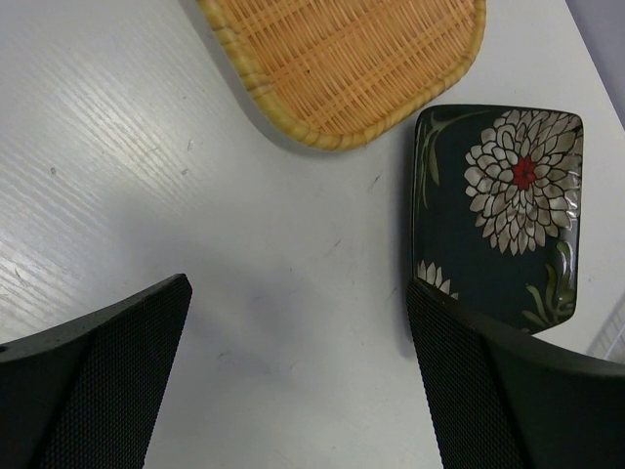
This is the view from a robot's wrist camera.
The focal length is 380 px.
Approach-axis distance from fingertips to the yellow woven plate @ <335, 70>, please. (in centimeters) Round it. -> roughly 15 centimetres
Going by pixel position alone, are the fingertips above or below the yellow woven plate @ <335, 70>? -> below
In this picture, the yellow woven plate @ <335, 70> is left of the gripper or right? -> right
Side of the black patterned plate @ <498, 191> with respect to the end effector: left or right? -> right
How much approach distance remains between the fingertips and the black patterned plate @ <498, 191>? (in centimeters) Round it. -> roughly 15 centimetres
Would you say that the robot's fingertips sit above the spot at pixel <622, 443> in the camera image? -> yes
